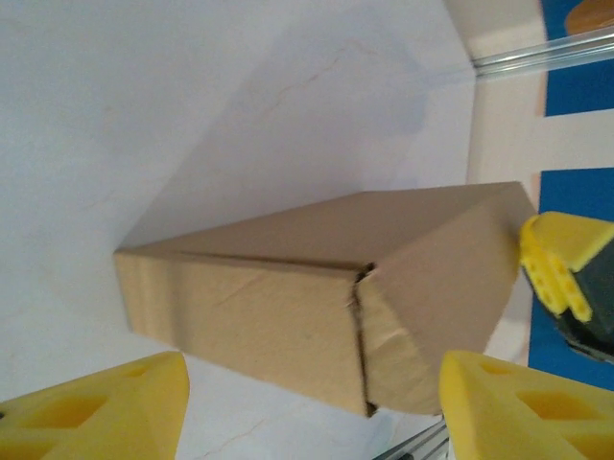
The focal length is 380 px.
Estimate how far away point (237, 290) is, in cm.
15.3
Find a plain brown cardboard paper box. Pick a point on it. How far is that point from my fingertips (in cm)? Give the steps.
Where the fingertips would meet: pixel (313, 369), depth: about 9.4 cm
Plain brown cardboard paper box: pixel (336, 301), depth: about 12.3 cm
Ahead = object depth - fingertip depth = 12.3 - 9.4 = 2.9 cm
Right of the fingertips: about 0.8 cm
Down from the fingertips: about -1.1 cm
Total distance = sqrt(ahead^2 + right^2 + down^2) = sqrt(2.9^2 + 0.8^2 + (-1.1)^2) = 3.2 cm
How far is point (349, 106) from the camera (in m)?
0.406
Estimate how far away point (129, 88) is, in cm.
21.7
